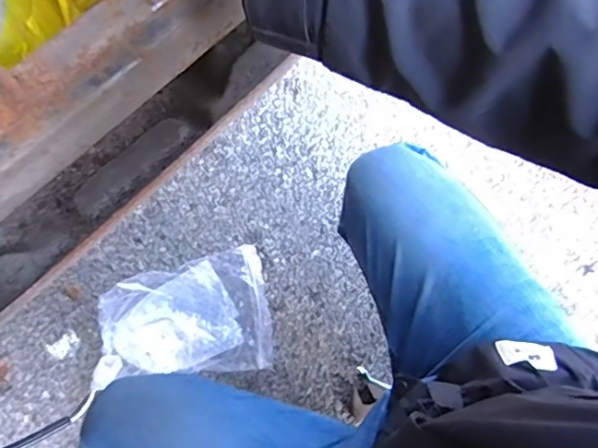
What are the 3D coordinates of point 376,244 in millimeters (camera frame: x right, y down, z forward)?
(91, 24, 635)

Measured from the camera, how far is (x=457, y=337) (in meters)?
0.574

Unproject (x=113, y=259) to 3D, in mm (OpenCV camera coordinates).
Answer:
(-303, 57, 903)

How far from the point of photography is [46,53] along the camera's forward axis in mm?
280

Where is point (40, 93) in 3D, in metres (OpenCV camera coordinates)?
(-0.130, -0.066, 0.276)

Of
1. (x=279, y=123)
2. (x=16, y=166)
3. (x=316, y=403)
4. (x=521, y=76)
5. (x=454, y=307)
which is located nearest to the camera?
(x=521, y=76)

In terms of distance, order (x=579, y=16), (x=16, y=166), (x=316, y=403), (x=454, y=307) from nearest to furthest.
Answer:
(x=579, y=16) < (x=16, y=166) < (x=454, y=307) < (x=316, y=403)

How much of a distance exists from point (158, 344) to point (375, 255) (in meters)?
0.404

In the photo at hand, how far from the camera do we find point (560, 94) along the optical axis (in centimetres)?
21.7

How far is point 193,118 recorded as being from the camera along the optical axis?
468 mm

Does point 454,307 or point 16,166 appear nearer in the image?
point 16,166

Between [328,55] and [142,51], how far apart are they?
0.114m

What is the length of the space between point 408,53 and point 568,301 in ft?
2.588

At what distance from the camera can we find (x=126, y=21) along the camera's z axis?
0.930 ft

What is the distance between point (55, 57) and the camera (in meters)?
0.279

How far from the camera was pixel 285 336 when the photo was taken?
0.873 meters

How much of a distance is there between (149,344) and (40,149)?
23.76 inches

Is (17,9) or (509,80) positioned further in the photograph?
(17,9)

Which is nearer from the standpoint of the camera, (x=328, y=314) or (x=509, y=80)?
(x=509, y=80)

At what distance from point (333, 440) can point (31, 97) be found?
47.2 centimetres

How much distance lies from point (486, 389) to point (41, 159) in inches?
15.15

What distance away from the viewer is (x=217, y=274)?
87.8 centimetres

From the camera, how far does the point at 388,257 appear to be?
62.2 cm
